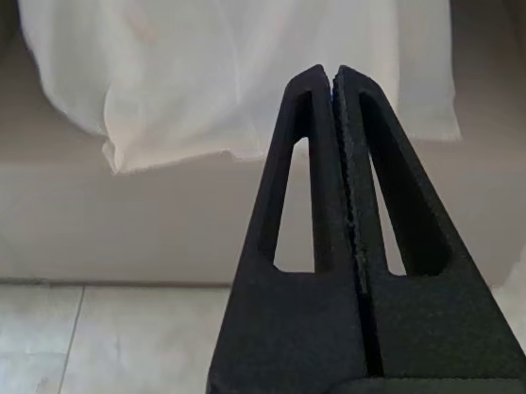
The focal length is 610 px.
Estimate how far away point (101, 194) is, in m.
0.893
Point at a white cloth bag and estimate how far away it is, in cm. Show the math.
Pixel: (188, 3)
Endpoints: (28, 43), (448, 22)
Span in pixels = sqrt((448 - 28)^2 + (43 - 22)^2) = 421 px
Physical span: about 53.3 cm
Depth = focal length * physical span / span in pixels = 610 * 53.3 / 421 = 77.2 cm
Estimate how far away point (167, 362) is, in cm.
106.9
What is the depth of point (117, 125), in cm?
82.2
